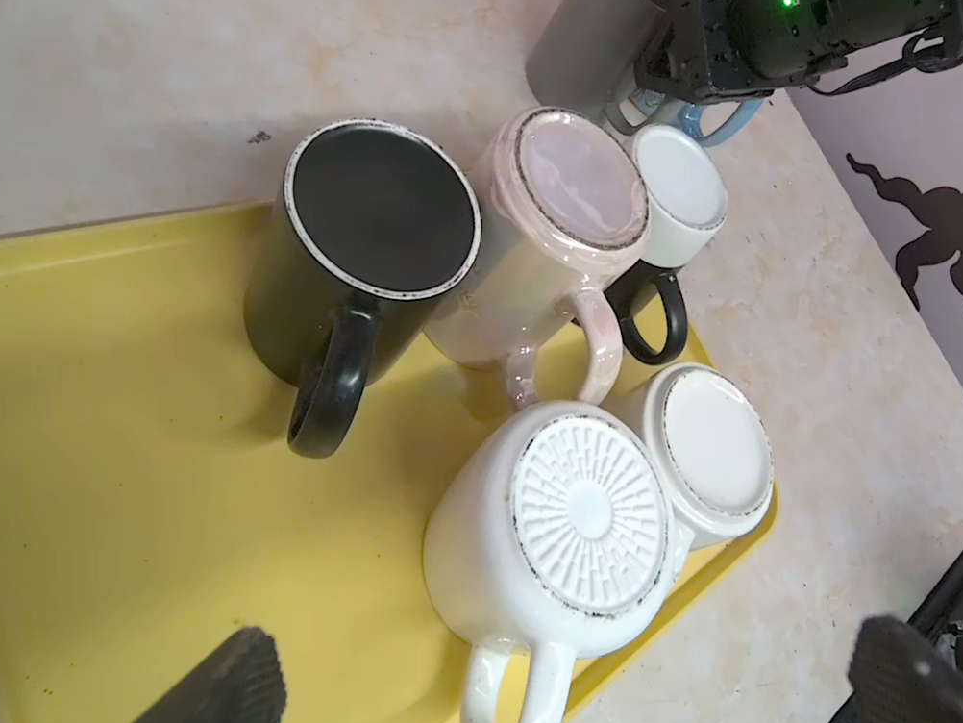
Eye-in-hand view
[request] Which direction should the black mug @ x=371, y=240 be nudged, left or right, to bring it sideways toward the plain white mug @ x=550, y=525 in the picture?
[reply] Right.
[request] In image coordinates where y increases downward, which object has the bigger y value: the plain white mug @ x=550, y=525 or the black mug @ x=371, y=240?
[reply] The plain white mug.
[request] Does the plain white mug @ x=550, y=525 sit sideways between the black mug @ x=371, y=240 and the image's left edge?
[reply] No.
